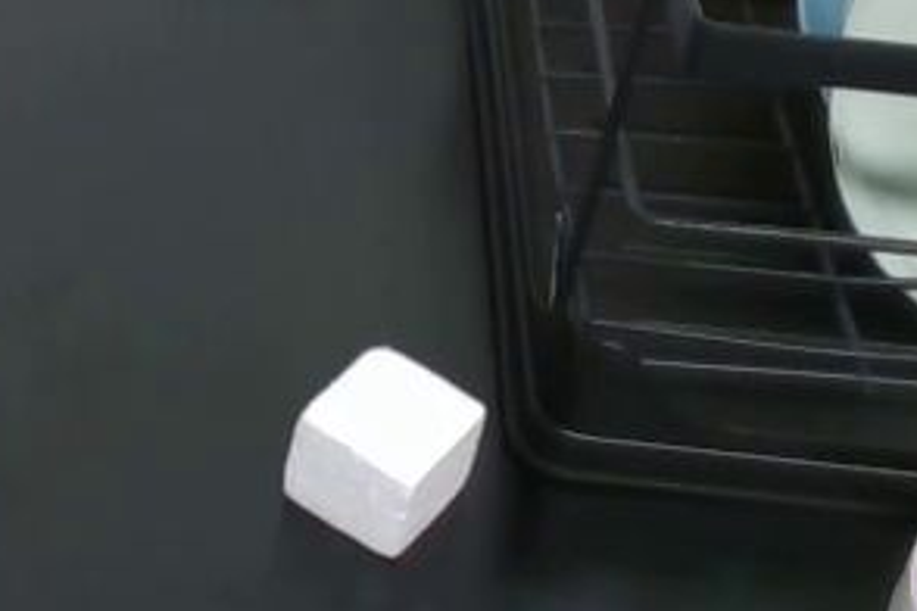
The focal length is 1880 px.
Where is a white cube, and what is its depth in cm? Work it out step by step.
Pixel: (385, 447)
Edges: (335, 525), (430, 372)
Size in the image = sqrt((430 - 335)^2 + (525 - 372)^2) = 180 px
Real size: about 4.5 cm
Distance = focal length * real size / size in the image = 1880 * 4.5 / 180 = 47.0 cm
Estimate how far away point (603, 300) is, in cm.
53.2
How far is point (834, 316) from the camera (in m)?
0.535
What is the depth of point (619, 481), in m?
0.487
